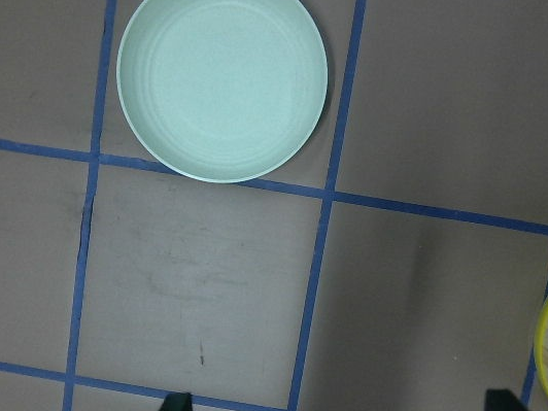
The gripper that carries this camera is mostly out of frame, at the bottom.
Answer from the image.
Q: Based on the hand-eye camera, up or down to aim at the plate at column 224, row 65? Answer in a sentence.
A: For the fingers to point right at the plate, the wrist-cam view says move up.
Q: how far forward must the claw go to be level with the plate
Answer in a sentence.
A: Depth-wise, along the approach, the plate lies in front of the fingers by 332 mm.
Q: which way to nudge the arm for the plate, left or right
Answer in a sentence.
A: Relative to the gripper, the plate is on the left.
